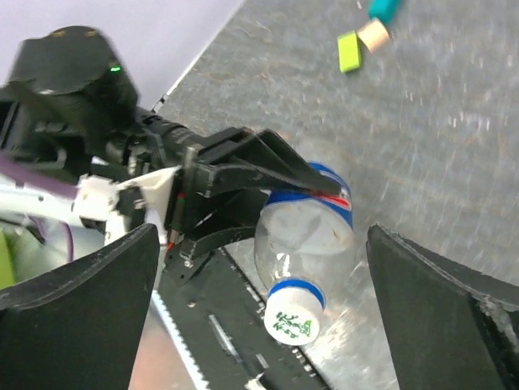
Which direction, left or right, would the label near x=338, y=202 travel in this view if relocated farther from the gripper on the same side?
right
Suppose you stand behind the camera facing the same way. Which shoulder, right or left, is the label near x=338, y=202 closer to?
right
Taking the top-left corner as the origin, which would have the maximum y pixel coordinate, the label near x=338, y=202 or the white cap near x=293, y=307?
the white cap
